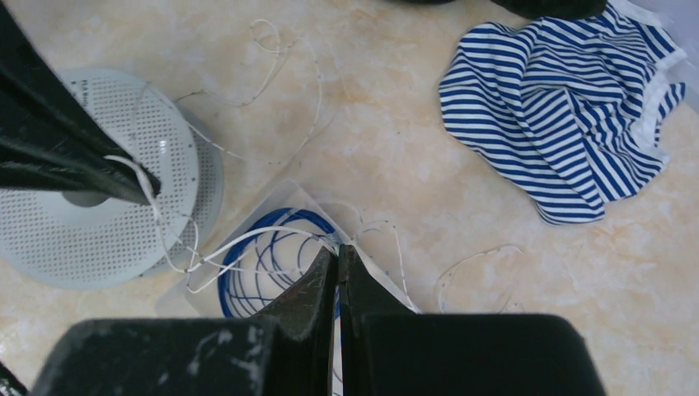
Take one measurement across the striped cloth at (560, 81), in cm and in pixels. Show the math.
True span ≈ 21.7 cm
Edges: (498, 24), (659, 173)
Span in pixels = √((659 − 498)² + (173 − 24)²) = 219 px
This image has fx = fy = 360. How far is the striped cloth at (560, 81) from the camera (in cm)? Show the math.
Distance from the camera = focal length × true span ÷ span in pixels = 360 × 21.7 ÷ 219 = 35.7 cm
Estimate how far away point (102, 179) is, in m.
0.164
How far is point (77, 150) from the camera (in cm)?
15.1
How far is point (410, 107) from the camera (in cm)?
38.7
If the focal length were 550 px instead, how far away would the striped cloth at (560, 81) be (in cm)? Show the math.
Distance from the camera = focal length × true span ÷ span in pixels = 550 × 21.7 ÷ 219 = 54.5 cm
